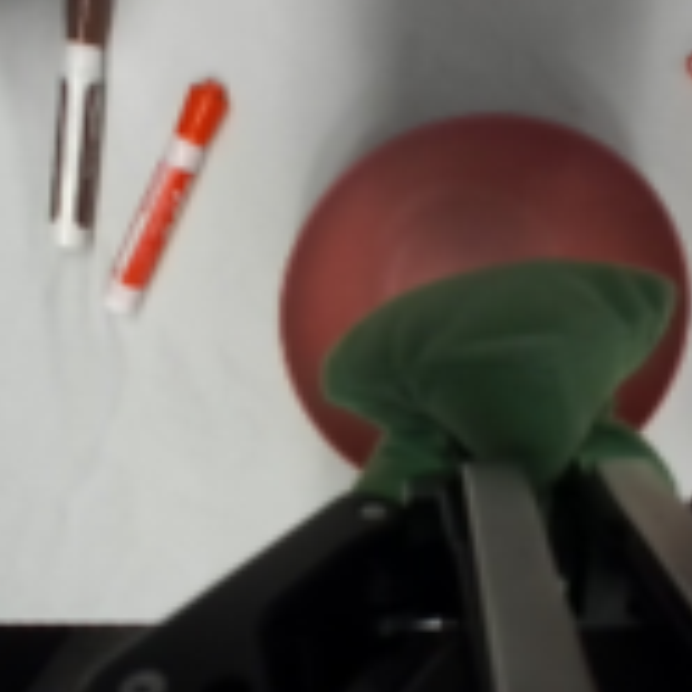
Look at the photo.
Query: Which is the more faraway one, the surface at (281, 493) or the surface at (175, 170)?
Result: the surface at (281, 493)
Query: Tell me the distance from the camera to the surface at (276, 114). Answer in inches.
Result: 12.8 inches
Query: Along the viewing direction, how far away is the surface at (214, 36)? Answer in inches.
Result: 12.5 inches
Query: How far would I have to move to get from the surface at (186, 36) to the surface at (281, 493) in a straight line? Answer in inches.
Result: 9.6 inches
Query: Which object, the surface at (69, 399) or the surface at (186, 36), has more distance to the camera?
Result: the surface at (69, 399)
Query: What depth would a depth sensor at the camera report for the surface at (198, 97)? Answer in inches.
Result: 12.4 inches
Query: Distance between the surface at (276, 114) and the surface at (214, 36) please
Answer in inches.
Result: 1.7 inches
